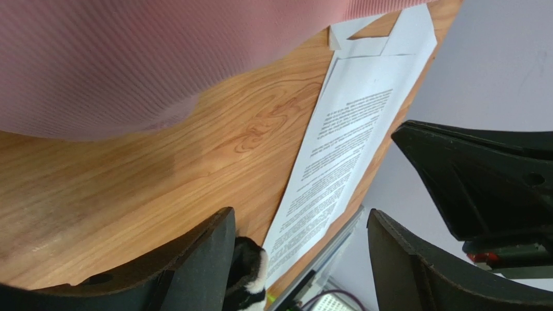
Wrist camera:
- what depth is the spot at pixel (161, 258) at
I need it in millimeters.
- Its depth is about 87 mm.
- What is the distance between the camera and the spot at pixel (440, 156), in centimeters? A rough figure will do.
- I'd estimate 19 cm.
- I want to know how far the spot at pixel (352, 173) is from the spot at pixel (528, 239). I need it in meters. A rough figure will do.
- Close to 0.30 m.
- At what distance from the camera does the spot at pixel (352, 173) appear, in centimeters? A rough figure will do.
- Depth: 46 cm.
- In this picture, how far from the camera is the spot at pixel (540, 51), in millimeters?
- Approximately 458 mm.
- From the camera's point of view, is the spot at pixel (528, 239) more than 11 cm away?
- Yes
